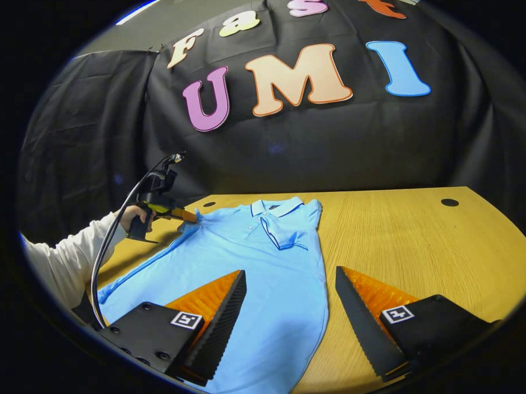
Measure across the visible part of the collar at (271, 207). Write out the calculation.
Real span ≈ 14.4 cm
Edges: (251, 210), (298, 205)
Span in the image = √((298 − 251)² + (210 − 205)²) = 47 px
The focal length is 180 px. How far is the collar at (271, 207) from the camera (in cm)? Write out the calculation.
Distance from the camera = focal length × real span ÷ span in the image = 180 × 14.4 ÷ 47 = 55.1 cm
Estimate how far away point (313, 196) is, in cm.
62.8
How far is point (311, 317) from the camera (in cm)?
17.5
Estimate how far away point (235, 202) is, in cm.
68.5
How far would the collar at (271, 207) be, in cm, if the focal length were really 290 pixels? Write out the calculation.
Distance from the camera = focal length × real span ÷ span in the image = 290 × 14.4 ÷ 47 = 88.9 cm
